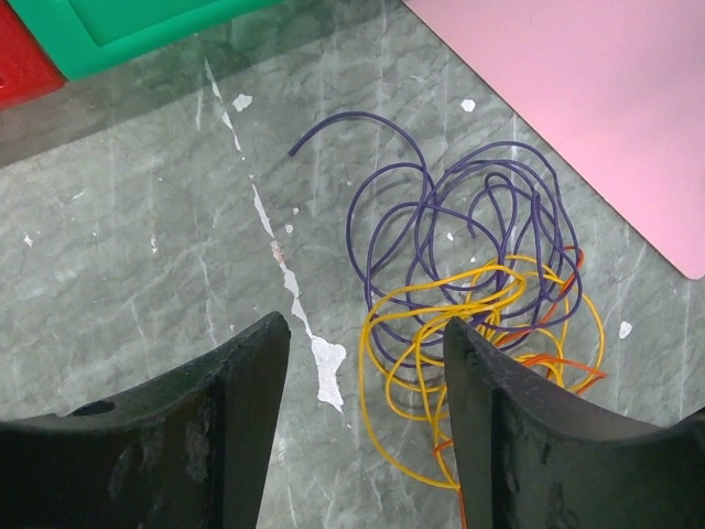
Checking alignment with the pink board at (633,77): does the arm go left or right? right
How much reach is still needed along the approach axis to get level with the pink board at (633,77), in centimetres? 17.8
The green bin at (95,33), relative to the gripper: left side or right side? left
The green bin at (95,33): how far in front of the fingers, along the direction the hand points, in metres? 0.083
